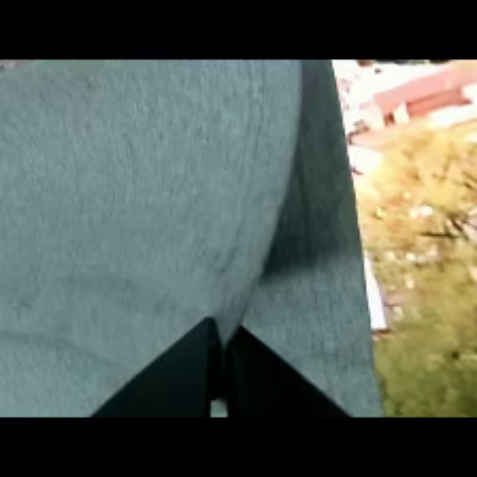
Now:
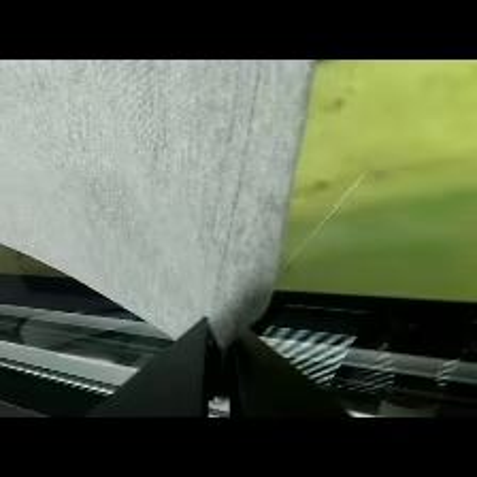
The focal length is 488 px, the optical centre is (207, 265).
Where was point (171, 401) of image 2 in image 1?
on the gripper
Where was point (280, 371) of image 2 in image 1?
on the gripper
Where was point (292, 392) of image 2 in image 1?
on the gripper
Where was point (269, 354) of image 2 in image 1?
on the gripper
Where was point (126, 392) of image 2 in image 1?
on the gripper
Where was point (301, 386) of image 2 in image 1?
on the gripper
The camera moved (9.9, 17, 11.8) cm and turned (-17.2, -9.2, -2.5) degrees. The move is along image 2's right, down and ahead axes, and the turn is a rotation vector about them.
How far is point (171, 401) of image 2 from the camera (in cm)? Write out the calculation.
In image 1: it moves with the camera, so can't triangulate
Depth by eye ≈ 10.5 cm
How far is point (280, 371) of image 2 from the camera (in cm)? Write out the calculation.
In image 1: it moves with the camera, so can't triangulate
Depth by eye ≈ 12.1 cm
